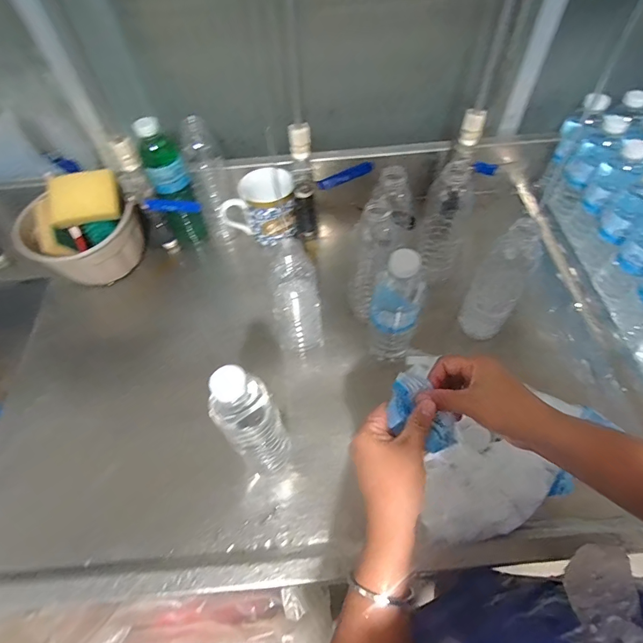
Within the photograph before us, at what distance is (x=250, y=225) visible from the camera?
708 mm

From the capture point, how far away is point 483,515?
443 millimetres

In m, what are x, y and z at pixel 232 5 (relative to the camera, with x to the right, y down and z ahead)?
(-0.151, -0.533, 0.690)

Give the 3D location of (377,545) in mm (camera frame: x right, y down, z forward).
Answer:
(45, 179, 326)

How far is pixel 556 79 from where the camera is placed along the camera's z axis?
650 millimetres

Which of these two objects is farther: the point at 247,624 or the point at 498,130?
the point at 498,130

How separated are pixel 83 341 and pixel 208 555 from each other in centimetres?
40.1

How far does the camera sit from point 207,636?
604 millimetres

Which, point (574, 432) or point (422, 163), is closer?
point (574, 432)

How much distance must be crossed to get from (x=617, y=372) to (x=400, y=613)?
17.65 inches

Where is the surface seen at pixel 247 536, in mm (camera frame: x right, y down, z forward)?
(-88, 253, 482)

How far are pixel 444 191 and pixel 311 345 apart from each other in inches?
11.06

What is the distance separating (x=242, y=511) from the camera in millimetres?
501

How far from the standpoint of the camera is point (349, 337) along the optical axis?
618 mm

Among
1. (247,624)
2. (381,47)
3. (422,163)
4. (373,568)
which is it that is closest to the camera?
(373,568)

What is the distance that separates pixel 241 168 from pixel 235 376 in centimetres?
44.3

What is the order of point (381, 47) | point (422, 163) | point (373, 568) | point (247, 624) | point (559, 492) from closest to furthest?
point (373, 568), point (559, 492), point (247, 624), point (422, 163), point (381, 47)

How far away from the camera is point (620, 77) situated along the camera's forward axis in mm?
697

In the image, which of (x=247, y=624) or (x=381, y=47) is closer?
(x=247, y=624)

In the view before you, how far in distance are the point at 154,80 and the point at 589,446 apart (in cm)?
81.2

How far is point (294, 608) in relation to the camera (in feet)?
1.825

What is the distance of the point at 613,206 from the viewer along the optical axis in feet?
2.036

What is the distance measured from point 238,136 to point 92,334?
1.521 ft
